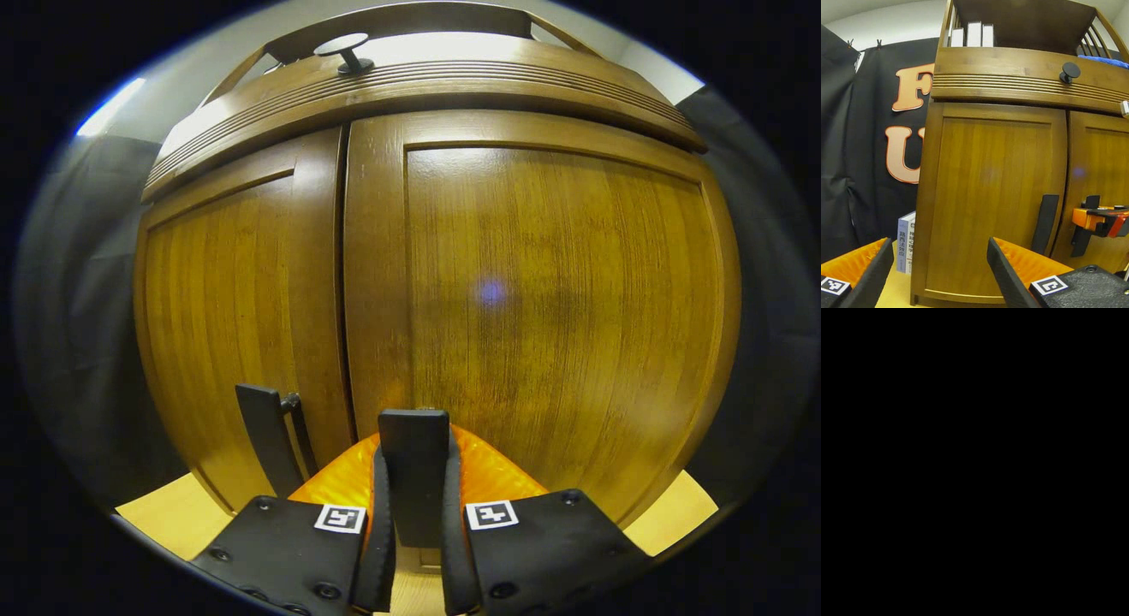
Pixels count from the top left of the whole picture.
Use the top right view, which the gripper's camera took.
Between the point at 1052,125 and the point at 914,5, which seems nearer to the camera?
the point at 1052,125

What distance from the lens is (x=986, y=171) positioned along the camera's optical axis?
351mm

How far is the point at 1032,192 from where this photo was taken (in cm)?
34.5

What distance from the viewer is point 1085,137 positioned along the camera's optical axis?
1.136 ft

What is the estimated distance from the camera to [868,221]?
960 mm

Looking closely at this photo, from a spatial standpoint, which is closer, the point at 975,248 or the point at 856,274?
the point at 856,274

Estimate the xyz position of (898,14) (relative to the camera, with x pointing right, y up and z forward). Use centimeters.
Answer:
(-62.7, 145.4, 122.0)

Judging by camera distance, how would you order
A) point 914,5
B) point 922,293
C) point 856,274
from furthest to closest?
point 914,5 > point 922,293 > point 856,274

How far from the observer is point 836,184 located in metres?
0.839

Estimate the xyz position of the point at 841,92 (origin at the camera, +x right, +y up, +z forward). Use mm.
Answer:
(-783, 422, 897)

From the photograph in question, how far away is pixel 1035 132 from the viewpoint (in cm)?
35.4

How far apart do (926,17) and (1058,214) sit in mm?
1688

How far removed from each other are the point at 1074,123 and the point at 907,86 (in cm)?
88.9

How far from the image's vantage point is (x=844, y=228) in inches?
32.27

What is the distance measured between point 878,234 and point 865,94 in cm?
98.5

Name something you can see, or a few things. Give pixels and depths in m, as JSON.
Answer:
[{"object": "round dark knob", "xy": [1070, 72], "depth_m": 0.313}]

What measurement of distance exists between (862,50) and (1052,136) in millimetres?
1447

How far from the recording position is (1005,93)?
35.1 cm
